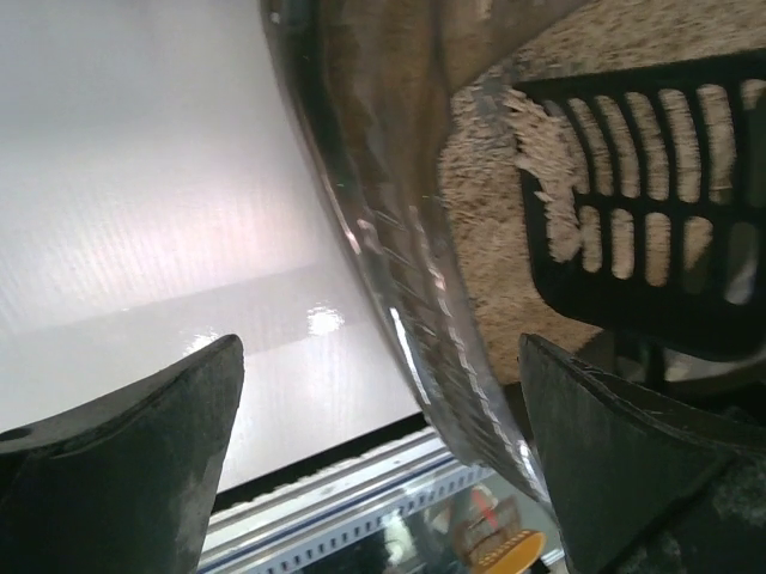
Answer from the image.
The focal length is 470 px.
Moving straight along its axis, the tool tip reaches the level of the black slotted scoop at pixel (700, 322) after 1.0 in.
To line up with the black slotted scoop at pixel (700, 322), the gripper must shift right.
